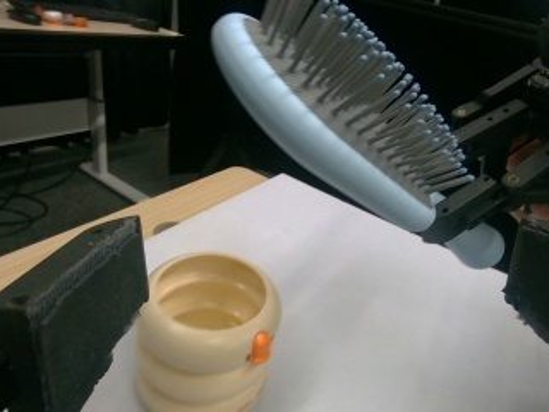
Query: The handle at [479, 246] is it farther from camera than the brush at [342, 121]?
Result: Yes
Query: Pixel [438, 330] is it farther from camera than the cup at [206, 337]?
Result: Yes
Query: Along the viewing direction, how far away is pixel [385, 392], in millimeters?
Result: 331 millimeters
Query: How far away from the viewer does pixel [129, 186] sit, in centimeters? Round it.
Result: 176 centimeters
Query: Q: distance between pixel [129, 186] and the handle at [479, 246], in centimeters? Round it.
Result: 175 centimeters
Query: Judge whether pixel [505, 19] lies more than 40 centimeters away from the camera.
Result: Yes
